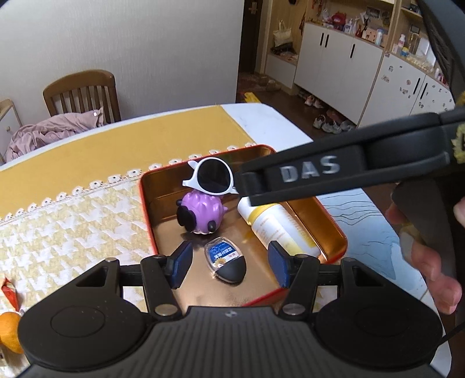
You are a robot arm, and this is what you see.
- the small blue-labelled black case grip opening: 3.7 cm
- the small blue-labelled black case measured length: 5.6 cm
- est. distance the purple toy near (x=200, y=214) to the small blue-labelled black case near (x=228, y=262): 6.0 cm
- the small blue-labelled black case depth: 22.3 cm
